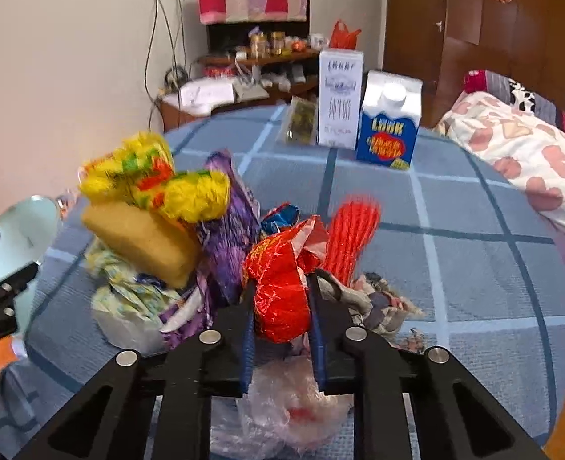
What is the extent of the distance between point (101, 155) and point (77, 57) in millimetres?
554

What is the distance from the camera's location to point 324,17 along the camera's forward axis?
1.994m

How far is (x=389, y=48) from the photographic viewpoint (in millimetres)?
3037

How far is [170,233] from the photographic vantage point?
0.515 feet

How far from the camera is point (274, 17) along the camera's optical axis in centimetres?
137.1

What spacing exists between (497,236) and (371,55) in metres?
3.788

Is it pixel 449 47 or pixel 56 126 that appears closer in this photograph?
pixel 56 126

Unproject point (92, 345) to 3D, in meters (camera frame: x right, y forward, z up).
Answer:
(-0.139, 0.154, -0.087)

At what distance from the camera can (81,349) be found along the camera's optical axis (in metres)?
0.149

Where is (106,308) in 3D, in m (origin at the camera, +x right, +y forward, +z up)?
(-0.120, 0.155, -0.055)

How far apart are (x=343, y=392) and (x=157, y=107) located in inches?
63.54

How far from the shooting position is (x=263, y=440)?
0.109 meters

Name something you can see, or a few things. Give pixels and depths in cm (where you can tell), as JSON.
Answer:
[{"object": "blue checked desk", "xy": [481, 271], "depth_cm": 19.9}, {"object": "crumpled red foil wrapper", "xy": [281, 279], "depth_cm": 10.8}, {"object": "red foam net sleeve", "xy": [352, 230]}, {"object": "purple bag", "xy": [228, 244], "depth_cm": 16.1}]

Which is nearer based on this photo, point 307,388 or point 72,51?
point 307,388

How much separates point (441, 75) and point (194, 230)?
3472 millimetres

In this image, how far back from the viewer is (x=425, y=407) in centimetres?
5.5

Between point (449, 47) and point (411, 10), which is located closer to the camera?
point (449, 47)

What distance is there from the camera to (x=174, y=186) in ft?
0.496
